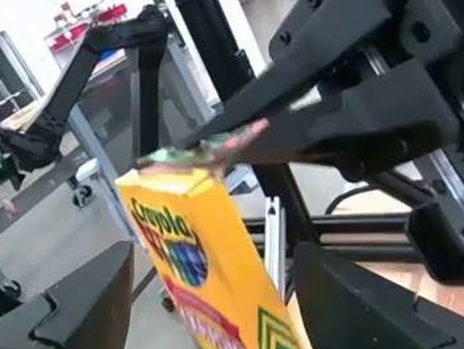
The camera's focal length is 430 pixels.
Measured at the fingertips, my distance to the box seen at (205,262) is 0.003 meters.
